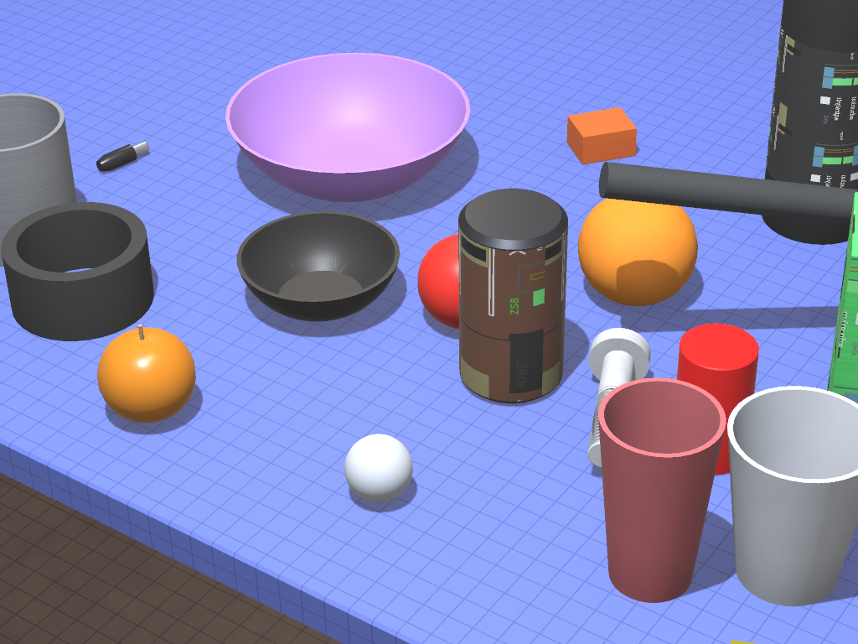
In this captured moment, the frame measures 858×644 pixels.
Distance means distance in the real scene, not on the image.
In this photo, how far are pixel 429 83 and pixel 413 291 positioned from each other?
21.9 centimetres

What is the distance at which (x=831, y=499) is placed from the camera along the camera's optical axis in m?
0.951

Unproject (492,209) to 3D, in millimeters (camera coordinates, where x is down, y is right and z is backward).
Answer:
(-68, 38, -1113)

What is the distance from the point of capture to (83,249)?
1278mm

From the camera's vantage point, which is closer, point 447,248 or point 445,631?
point 445,631

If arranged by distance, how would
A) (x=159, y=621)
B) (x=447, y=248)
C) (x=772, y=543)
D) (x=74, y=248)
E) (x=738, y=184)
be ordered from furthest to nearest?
(x=159, y=621)
(x=74, y=248)
(x=447, y=248)
(x=738, y=184)
(x=772, y=543)

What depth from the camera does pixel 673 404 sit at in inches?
39.19

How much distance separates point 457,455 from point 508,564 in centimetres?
10.0

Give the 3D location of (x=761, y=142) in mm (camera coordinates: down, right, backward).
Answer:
(-137, 254, -1413)

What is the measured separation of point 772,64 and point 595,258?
0.392m

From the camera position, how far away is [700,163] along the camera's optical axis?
1388 millimetres

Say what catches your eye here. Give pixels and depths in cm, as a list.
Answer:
- block (602, 135): 137.9 cm
- cup (786, 511): 95.9 cm

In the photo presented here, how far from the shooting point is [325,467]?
1109 millimetres

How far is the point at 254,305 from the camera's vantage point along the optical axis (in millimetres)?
1247

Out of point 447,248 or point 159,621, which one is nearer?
point 447,248

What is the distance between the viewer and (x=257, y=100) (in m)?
1.396

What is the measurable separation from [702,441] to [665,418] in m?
0.024

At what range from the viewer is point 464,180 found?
1.374 meters
